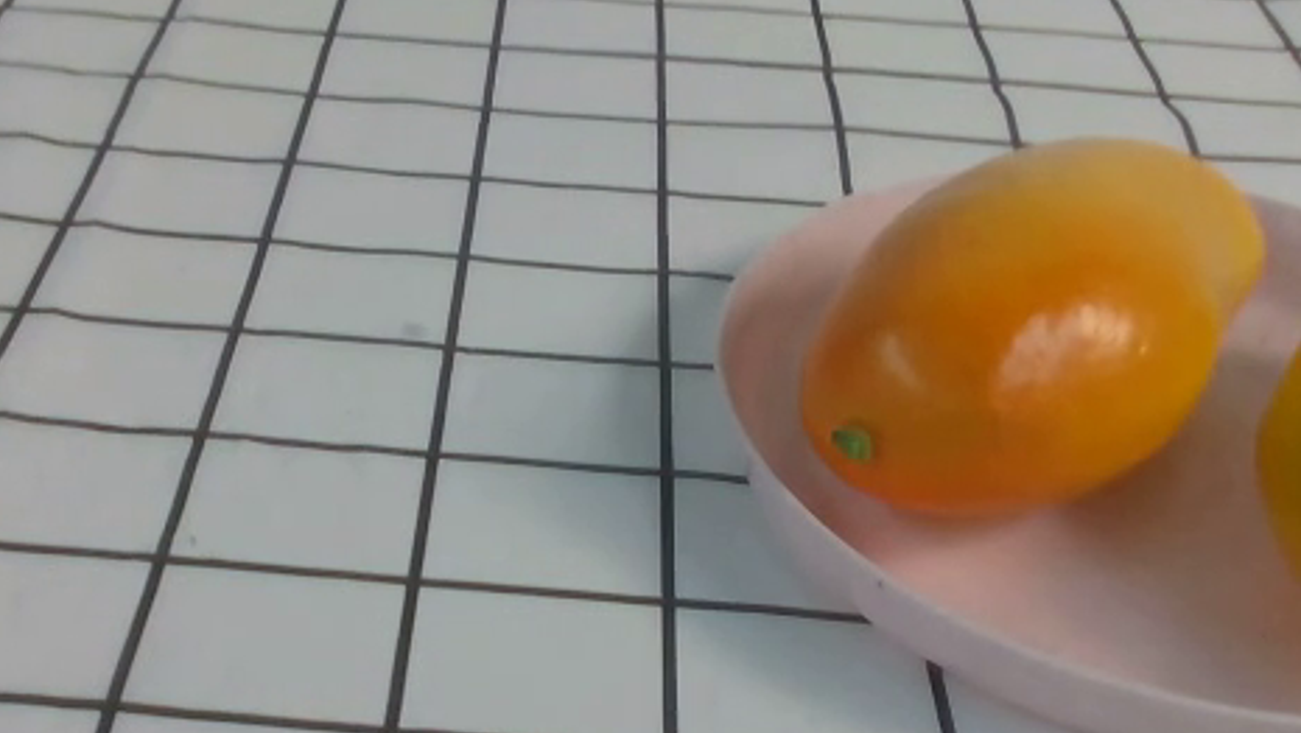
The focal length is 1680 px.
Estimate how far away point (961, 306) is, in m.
0.297
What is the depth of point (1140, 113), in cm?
46.7
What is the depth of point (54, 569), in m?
0.320
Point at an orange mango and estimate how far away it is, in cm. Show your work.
Location: (1036, 328)
Edge pixels: (873, 248), (1191, 407)
Size in pixels = sqrt((1191 - 873)**2 + (407 - 248)**2) = 356 px
Real size ~ 6.5 cm
Depth = focal length * real size / size in pixels = 1680 * 6.5 / 356 = 30.7 cm
